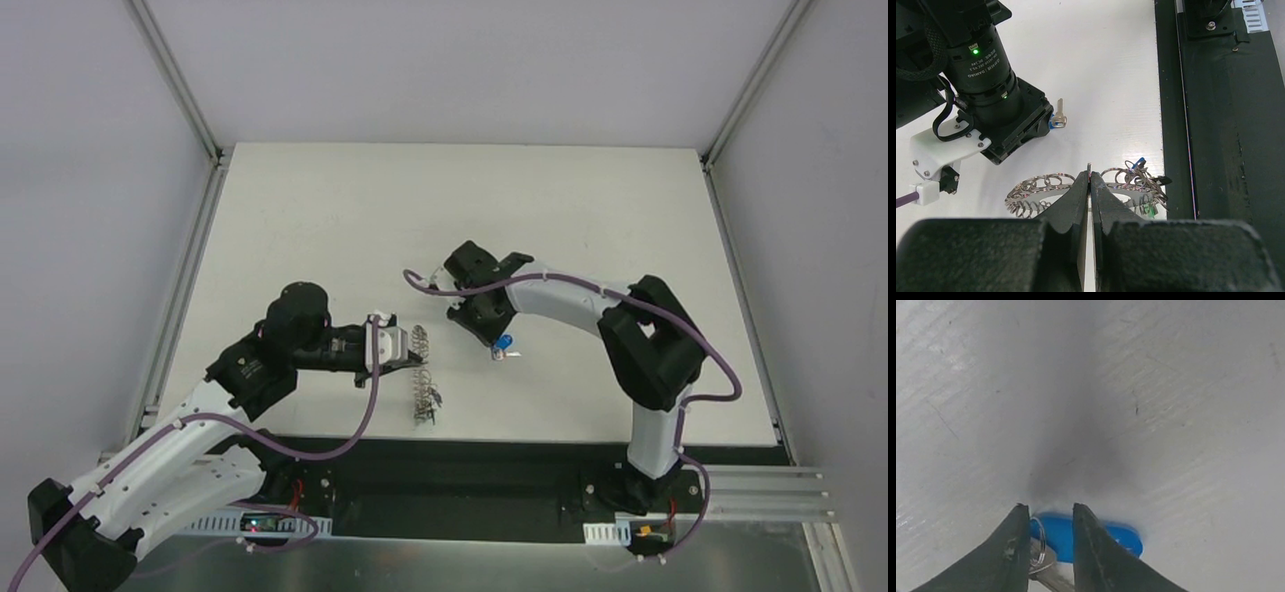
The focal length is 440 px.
I need to move sideways to line up with the loose blue key near (1058, 539), and the move is 0.3 cm right.
